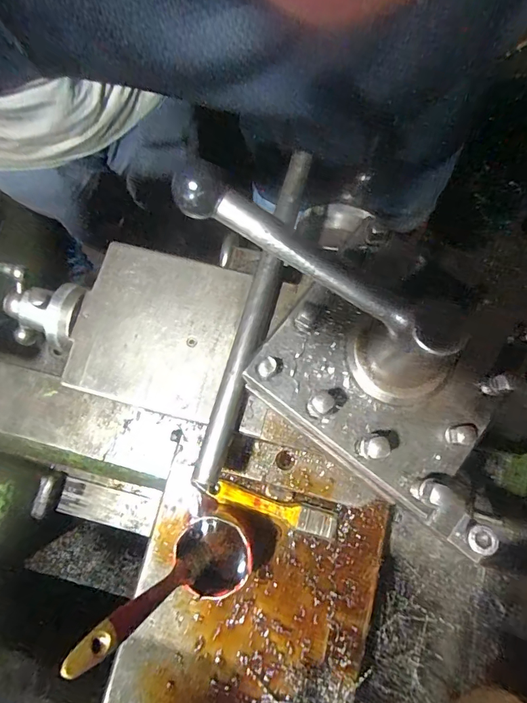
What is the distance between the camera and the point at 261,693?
0.35 m

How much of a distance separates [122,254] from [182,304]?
0.247ft

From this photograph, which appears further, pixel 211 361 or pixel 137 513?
pixel 137 513

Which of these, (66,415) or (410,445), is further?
(66,415)

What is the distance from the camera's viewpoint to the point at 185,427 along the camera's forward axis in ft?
1.28

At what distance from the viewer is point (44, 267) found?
1172mm

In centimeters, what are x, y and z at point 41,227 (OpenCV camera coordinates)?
(-60.6, -33.8, 111.8)

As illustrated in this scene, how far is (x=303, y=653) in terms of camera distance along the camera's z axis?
36.2cm

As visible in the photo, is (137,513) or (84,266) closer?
(137,513)

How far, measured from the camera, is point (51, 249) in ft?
3.87

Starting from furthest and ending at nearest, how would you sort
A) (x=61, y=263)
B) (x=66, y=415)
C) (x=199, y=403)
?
1. (x=61, y=263)
2. (x=66, y=415)
3. (x=199, y=403)

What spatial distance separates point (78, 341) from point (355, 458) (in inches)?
10.05

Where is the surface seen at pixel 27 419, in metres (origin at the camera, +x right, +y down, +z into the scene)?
(-0.262, 0.076, 0.454)

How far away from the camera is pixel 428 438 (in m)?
0.25

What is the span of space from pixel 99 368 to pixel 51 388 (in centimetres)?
15.2

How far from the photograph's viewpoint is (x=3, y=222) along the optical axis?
37.84 inches

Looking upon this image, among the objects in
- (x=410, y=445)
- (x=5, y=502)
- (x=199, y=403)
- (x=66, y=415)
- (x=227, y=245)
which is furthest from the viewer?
(x=227, y=245)

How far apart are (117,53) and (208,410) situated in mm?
251

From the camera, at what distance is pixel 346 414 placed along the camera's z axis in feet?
0.81

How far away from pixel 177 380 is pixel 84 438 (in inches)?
6.77

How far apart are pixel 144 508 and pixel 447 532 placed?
348 mm

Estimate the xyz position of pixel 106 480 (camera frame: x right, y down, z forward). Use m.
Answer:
(-0.191, 0.157, 0.497)

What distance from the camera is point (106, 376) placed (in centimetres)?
35.1
